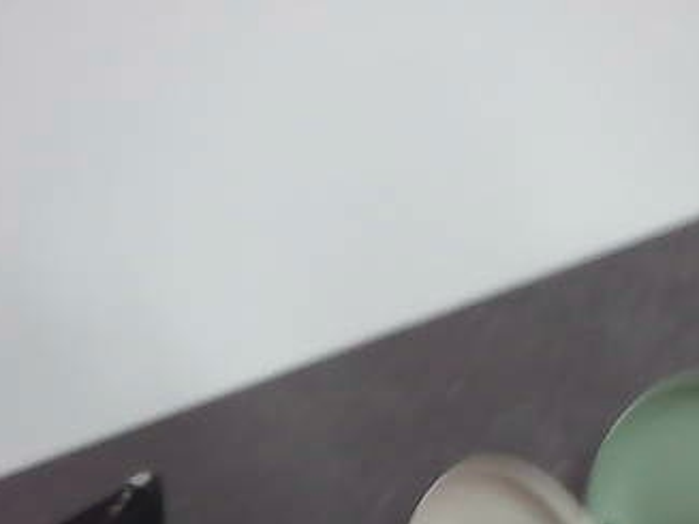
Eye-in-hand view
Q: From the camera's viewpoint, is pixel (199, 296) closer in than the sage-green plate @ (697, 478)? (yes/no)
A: No.
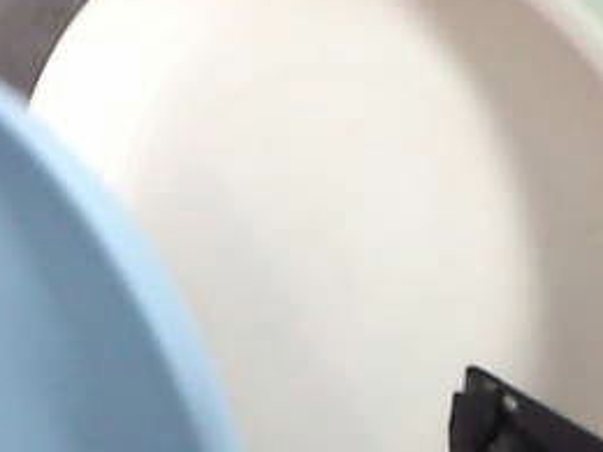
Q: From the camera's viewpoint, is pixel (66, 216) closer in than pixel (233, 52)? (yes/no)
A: Yes.
